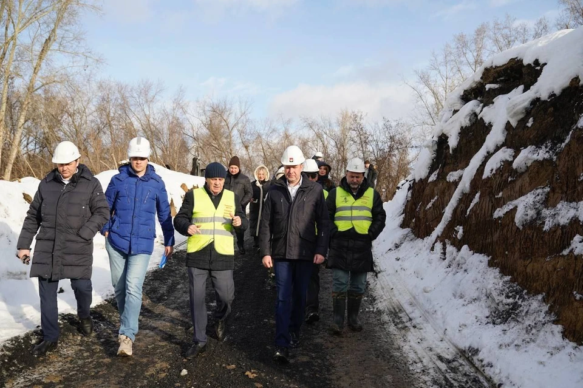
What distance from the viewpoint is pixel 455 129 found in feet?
28.5

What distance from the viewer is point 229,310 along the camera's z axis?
4.94 meters

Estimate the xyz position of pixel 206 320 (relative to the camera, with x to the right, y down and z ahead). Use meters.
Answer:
(-0.90, 1.33, 4.57)

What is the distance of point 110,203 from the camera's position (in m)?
4.89

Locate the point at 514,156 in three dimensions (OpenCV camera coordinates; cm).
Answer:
(301, -50, 585)

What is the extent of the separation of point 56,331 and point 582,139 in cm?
581

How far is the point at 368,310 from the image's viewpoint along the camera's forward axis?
6.16 meters

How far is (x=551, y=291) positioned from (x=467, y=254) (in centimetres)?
190

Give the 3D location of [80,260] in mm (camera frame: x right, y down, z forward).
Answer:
(-2316, 733, 4754)

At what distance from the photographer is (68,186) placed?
4.72 metres

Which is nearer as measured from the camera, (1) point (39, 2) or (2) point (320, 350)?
(2) point (320, 350)

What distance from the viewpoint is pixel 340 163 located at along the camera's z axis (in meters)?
33.1

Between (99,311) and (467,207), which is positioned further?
(467,207)

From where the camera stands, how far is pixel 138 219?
4.75 metres

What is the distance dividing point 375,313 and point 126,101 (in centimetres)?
4108

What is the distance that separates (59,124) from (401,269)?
3199 centimetres

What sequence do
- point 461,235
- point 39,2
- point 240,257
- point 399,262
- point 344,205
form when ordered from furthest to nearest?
point 39,2, point 240,257, point 399,262, point 461,235, point 344,205

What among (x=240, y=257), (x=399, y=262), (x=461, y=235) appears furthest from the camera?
(x=240, y=257)

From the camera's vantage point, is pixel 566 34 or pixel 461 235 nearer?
pixel 566 34

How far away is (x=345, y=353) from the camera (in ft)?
15.0

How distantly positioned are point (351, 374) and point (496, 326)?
1.62 m

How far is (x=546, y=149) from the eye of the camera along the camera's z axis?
5137 millimetres

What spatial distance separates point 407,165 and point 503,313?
15804 mm
